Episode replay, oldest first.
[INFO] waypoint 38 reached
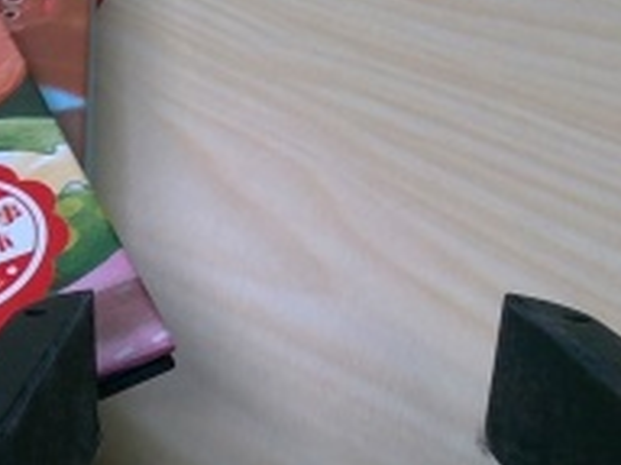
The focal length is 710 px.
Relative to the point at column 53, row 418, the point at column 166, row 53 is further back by 13.4 cm.
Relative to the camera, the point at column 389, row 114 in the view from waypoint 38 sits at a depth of 19.5 cm.
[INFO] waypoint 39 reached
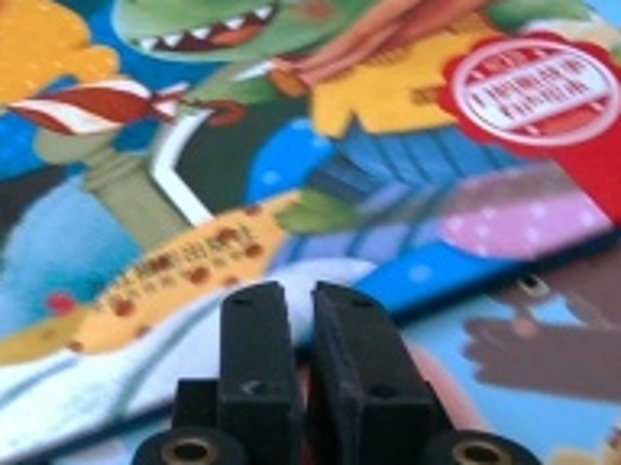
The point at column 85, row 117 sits 14.8 cm from the camera.
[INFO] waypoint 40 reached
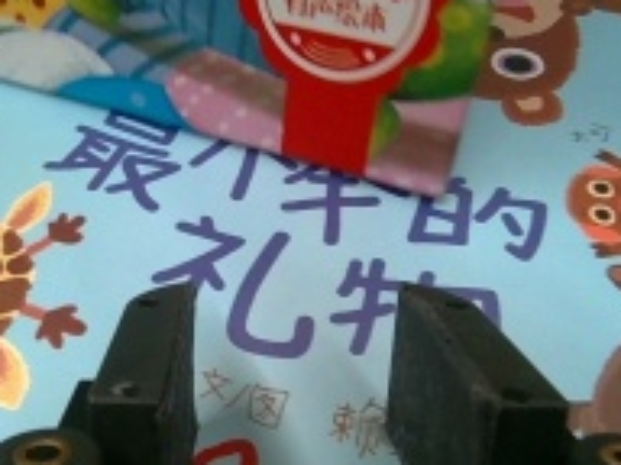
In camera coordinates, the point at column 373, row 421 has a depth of 11.0 cm.
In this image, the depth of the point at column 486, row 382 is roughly 6.7 cm.
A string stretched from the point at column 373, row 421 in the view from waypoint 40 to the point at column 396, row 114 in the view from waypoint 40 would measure 5.5 cm.
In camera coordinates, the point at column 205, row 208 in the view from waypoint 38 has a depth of 17.0 cm.
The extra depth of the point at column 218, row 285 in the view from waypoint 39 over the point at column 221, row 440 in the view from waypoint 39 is 4.4 cm.
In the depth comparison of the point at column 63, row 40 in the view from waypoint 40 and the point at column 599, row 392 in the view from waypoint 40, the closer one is the point at column 599, row 392 in the view from waypoint 40.
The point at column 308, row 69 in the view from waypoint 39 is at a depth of 15.6 cm.
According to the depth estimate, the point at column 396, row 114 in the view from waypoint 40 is 13.1 cm from the camera.
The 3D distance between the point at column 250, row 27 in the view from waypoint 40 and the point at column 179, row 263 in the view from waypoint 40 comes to 4.5 cm.
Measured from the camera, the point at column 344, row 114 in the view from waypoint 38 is 19.4 cm away.
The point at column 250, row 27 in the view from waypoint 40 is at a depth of 13.1 cm.
